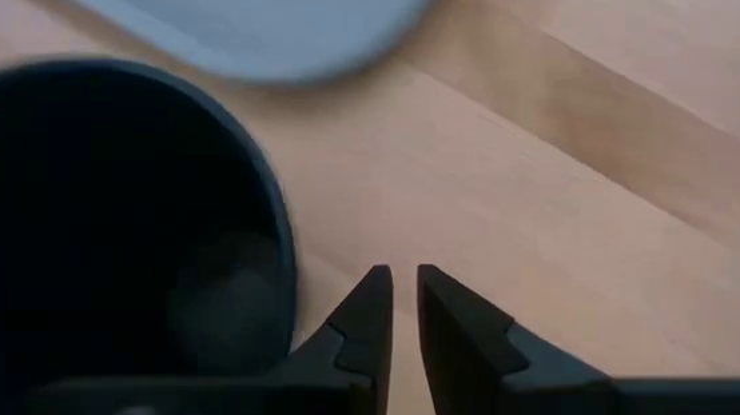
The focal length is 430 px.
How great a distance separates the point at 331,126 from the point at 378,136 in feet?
0.07

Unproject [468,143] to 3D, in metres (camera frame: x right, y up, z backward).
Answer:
(0.042, 0.028, -0.186)

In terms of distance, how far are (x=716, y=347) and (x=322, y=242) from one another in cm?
15.8

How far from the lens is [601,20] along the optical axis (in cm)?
19.8

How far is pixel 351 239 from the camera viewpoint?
177 mm

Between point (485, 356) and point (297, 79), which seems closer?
point (485, 356)

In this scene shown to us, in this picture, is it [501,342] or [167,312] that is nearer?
[501,342]

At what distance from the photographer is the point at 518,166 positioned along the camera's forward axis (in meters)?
0.18

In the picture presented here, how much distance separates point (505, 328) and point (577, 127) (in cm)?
14.5

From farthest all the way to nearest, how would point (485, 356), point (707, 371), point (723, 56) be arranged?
point (723, 56)
point (707, 371)
point (485, 356)

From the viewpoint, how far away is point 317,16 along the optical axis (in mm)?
200

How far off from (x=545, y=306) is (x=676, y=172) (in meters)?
0.08

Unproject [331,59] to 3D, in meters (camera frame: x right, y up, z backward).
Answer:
(-0.015, 0.059, -0.173)

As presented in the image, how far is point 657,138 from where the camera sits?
18.5 centimetres

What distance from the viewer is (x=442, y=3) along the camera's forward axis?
7.99 inches

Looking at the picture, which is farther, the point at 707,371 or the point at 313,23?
the point at 313,23

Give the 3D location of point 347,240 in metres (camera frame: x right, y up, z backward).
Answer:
(-0.009, -0.014, -0.177)

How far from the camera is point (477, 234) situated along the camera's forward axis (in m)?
0.18

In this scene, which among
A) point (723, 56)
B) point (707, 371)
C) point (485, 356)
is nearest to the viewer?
point (485, 356)

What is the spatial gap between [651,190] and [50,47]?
27.6 cm

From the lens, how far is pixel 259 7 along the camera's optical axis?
20.1 centimetres

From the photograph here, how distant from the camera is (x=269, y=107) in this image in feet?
0.63

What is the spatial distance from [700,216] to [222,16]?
22.6 centimetres
